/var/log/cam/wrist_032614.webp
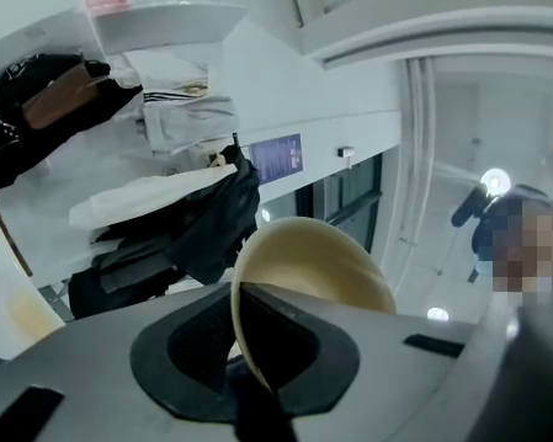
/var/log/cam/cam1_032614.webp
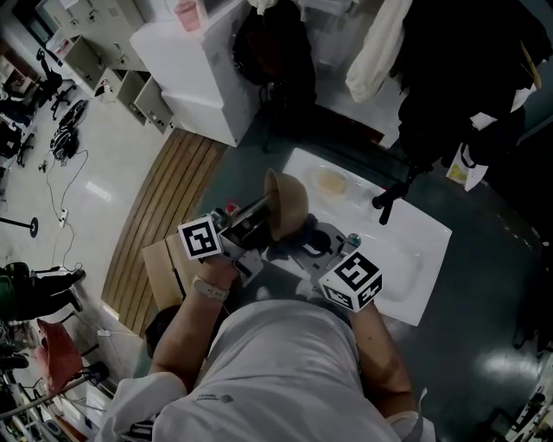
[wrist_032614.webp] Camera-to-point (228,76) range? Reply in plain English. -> Along the camera's viewing axis, point (228,76) is 85.9 cm out.
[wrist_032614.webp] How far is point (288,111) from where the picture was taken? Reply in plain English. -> Point (288,111) has a depth from the camera of 121.0 cm.
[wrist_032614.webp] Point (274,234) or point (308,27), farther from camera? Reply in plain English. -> Between point (274,234) and point (308,27), the one lying at greater depth is point (308,27).
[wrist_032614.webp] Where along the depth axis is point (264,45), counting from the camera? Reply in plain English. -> The range from the camera to point (264,45) is 91.9 cm.
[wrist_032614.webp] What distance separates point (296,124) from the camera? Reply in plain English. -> The camera sees point (296,124) at a depth of 129.1 cm.
